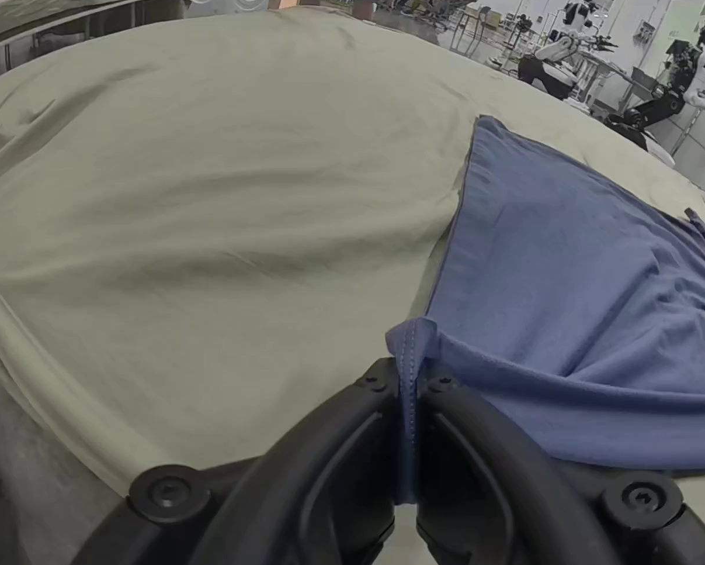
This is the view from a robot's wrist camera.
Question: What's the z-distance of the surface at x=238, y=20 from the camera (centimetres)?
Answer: approximately 56.7 cm

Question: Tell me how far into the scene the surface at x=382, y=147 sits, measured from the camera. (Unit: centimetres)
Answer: approximately 28.5 cm

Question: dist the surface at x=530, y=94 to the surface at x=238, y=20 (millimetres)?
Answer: approximately 765 mm

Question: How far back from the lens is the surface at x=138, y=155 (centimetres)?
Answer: approximately 20.7 cm

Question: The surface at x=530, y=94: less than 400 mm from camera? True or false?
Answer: false

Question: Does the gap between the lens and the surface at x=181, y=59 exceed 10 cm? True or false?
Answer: true

